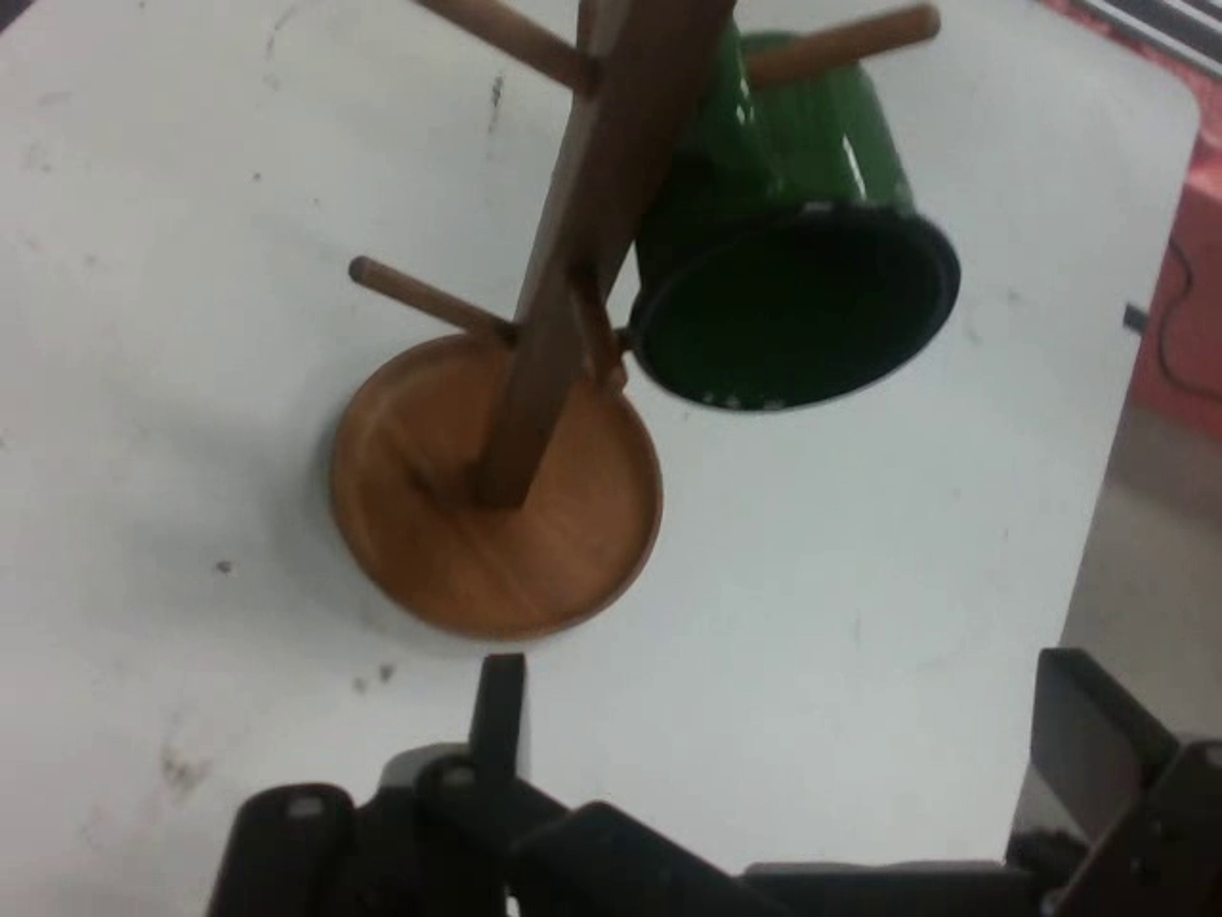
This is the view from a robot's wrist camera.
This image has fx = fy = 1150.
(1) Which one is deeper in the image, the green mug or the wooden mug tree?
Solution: wooden mug tree
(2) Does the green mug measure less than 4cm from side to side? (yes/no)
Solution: No
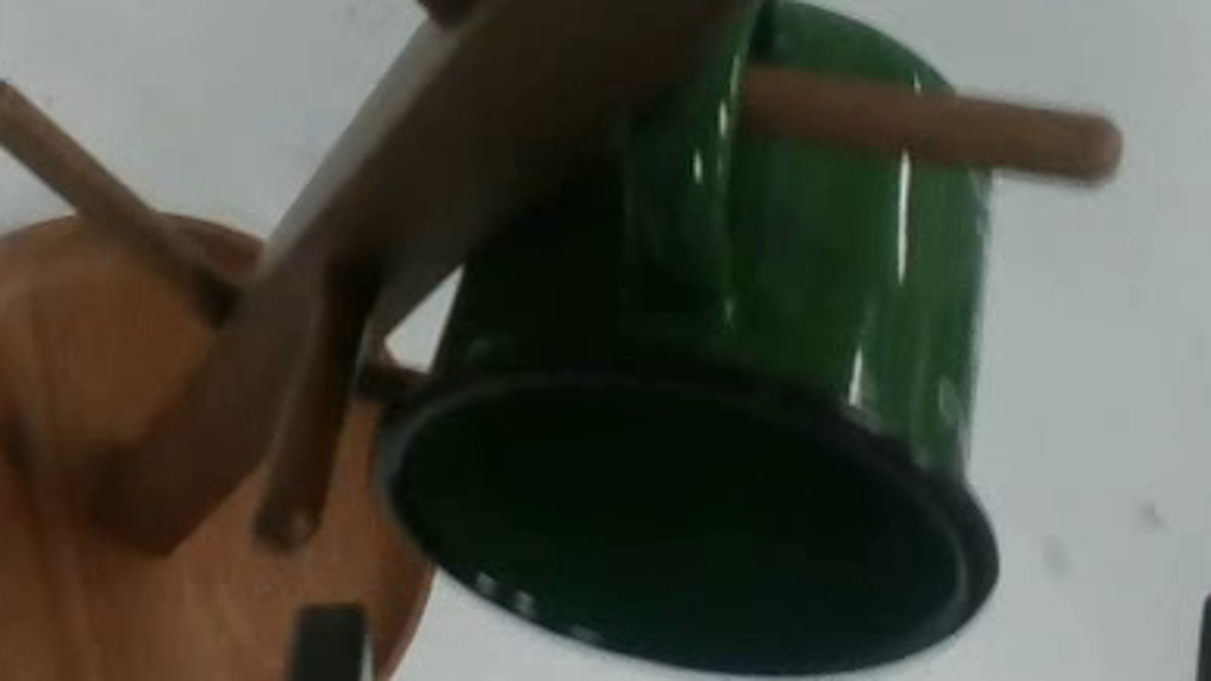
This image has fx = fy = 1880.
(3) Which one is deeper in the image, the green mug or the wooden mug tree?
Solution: wooden mug tree
